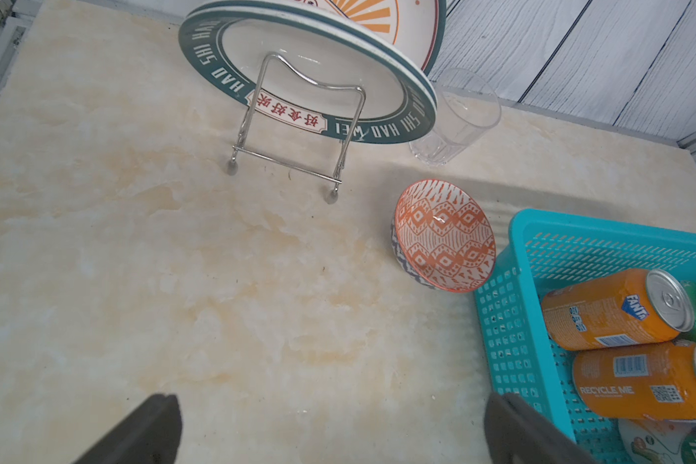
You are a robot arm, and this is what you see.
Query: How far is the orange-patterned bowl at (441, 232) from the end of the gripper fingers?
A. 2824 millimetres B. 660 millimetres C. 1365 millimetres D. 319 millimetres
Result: D
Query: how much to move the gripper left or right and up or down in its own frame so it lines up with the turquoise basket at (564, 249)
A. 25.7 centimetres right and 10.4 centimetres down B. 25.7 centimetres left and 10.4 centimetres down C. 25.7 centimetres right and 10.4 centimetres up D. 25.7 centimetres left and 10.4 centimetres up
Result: A
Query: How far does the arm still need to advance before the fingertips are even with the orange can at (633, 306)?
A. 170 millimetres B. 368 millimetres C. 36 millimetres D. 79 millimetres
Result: A
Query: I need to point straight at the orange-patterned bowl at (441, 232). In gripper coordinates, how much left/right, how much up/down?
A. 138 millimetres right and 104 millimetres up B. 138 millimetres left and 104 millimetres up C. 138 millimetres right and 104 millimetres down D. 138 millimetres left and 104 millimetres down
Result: C
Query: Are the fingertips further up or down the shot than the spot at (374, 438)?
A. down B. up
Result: B
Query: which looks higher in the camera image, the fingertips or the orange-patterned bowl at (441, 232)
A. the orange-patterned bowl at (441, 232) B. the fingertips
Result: A
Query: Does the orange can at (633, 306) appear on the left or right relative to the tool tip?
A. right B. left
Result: A
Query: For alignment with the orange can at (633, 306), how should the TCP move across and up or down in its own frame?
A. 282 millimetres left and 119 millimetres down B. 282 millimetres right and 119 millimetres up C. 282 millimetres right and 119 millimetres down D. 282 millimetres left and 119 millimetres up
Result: C
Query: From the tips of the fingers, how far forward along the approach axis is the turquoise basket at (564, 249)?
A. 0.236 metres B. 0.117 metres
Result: A
